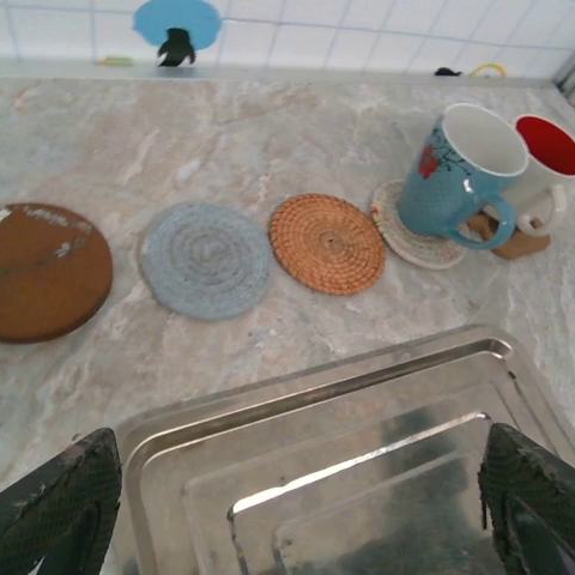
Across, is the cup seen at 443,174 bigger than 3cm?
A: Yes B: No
A
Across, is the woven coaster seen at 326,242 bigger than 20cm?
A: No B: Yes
A
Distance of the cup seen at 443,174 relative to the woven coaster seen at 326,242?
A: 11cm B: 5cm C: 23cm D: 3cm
A
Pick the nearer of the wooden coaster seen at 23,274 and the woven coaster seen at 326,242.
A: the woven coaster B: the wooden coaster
B
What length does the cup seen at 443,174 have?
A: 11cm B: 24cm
A
